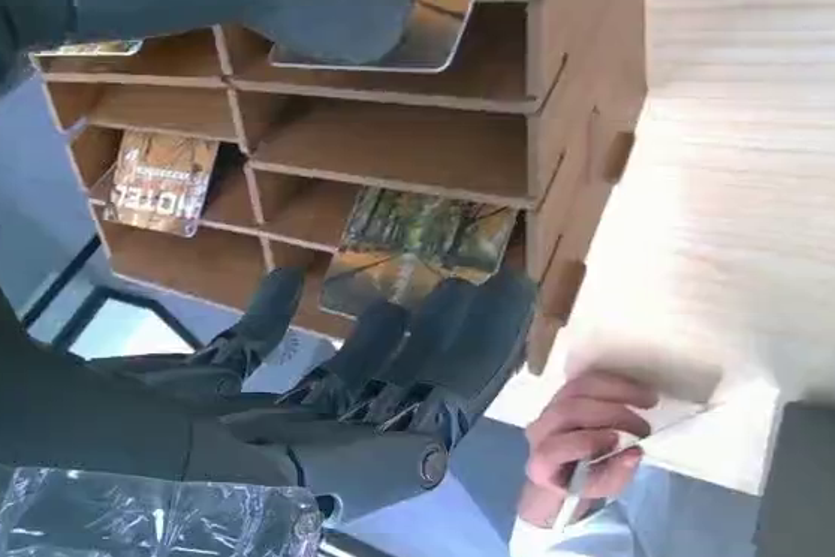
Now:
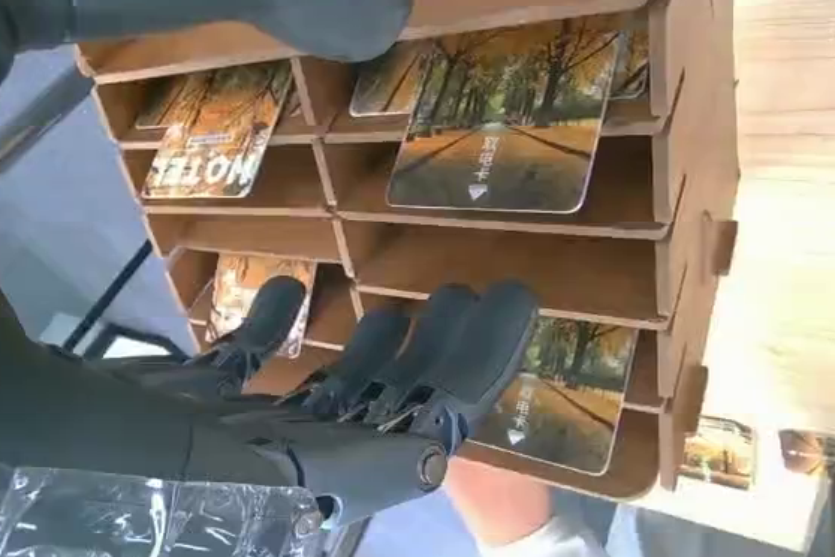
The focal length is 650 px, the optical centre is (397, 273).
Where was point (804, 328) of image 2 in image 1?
[731, 237]
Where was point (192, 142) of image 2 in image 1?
out of view
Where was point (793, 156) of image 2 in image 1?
[707, 35]
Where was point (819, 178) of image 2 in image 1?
[734, 60]
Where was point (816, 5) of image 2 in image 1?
out of view
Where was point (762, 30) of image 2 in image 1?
out of view
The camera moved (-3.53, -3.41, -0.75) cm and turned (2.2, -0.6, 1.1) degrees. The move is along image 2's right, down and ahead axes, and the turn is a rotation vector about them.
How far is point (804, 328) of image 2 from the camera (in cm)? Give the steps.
Match in image 1: (731, 237)
Lens distortion: small
With the camera's turn undone = (731, 237) rotated by (-2.2, 0.6, -1.1) degrees = (739, 255)
Shift in y = 255 − 328 = -73 px
Pixels from centre = 255 − 273 = -18 px
Depth = (focal length × move down − pixels from centre × move ahead) / shift = (650 × (-3.41) − (-18) × (-0.75)) / (-73) = (-2216.5 − 13.5) / (-73) = -2230 / (-73) = 30.5 cm
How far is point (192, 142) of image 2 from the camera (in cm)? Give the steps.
Match in image 1: out of view, so can't triangulate
Depth ≈ 21.8 cm
